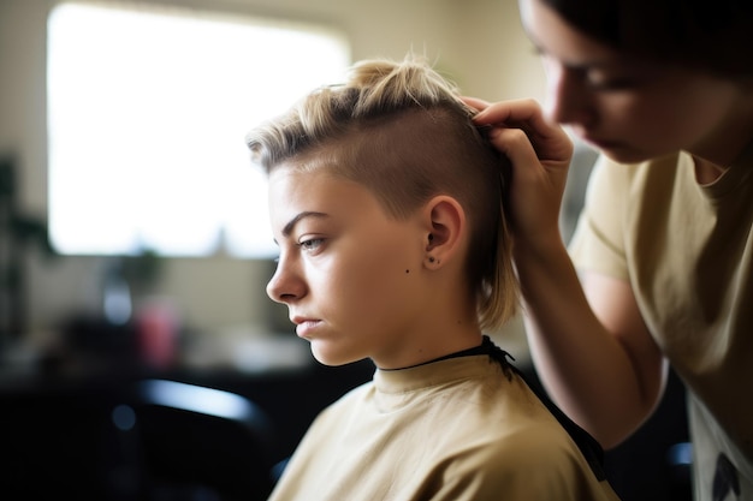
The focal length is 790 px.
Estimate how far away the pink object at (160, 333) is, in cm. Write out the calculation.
Edges: (158, 297), (158, 369)
Actual size: about 32.4 cm
Size in pixels = 369 - 297 = 72 px
Depth = focal length * actual size / size in pixels = 790 * 32.4 / 72 = 355.5 cm
